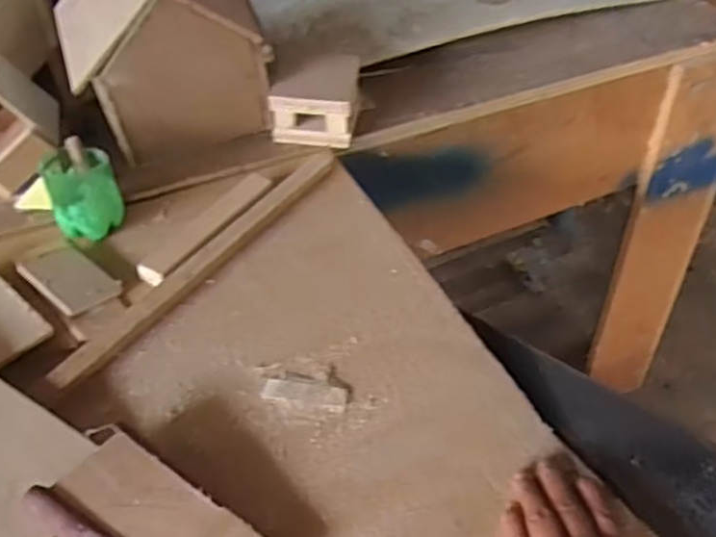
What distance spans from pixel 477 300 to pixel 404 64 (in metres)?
0.918

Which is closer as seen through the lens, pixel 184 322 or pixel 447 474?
pixel 447 474

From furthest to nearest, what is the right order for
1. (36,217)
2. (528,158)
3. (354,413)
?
(528,158) → (36,217) → (354,413)

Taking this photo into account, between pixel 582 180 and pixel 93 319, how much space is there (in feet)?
2.264

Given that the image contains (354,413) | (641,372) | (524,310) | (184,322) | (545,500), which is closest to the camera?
(545,500)

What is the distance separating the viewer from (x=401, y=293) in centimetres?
61.6

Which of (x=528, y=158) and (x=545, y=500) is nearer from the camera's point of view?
(x=545, y=500)

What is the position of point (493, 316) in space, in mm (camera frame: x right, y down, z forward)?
(314, 111, 1649)

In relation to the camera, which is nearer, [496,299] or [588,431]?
[588,431]

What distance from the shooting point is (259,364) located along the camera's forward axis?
0.564m

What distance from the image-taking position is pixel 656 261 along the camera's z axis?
119.0 cm

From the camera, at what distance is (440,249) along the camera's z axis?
0.932 metres

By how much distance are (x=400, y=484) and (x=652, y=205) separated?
0.765 meters

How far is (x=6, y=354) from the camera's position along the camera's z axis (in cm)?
54.4

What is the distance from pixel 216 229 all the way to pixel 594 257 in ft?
4.088

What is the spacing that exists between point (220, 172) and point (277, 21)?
10.76 inches

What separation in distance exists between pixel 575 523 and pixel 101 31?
0.551m

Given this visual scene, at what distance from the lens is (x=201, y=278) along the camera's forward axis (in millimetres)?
623

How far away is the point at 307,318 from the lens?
59.9 centimetres

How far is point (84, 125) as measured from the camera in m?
0.760

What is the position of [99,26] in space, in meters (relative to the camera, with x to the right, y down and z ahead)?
(-0.226, -0.212, 0.645)

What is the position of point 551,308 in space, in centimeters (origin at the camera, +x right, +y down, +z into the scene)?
(44.5, 9.2, 162.3)

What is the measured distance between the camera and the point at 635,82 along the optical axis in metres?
0.902
